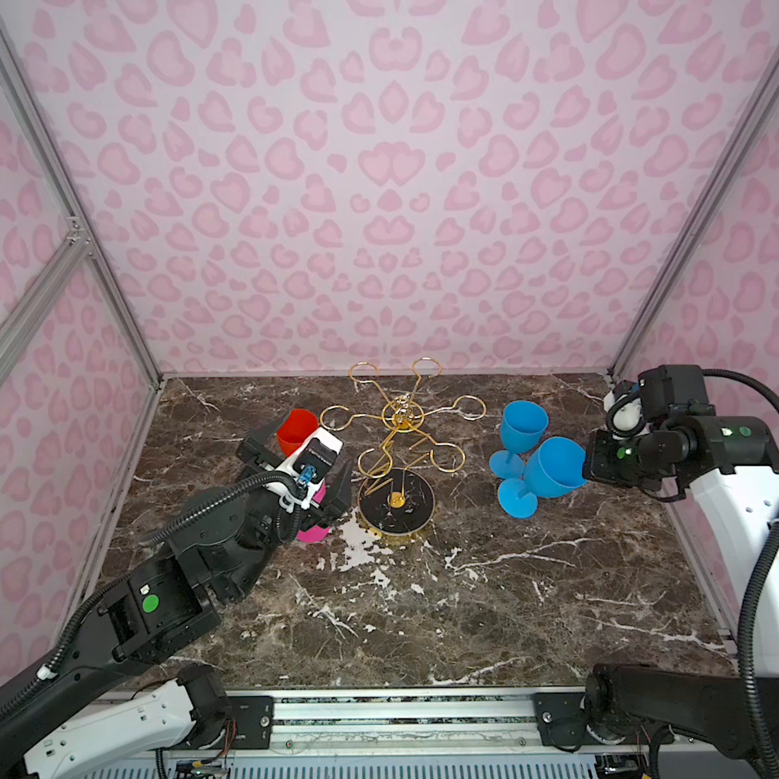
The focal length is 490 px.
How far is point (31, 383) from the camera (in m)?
0.83
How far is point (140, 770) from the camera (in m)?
0.71
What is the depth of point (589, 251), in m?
1.02
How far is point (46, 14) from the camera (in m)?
0.72
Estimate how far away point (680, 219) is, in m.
0.96
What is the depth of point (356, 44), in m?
0.76
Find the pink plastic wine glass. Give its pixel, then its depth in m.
(315, 534), 0.951 m
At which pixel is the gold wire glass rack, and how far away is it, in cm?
(393, 499), 96.7 cm
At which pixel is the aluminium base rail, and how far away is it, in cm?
(313, 735), 73.9 cm
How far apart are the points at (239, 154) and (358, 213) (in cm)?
24.1
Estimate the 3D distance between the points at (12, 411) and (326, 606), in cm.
61.9
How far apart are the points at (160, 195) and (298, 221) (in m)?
0.26
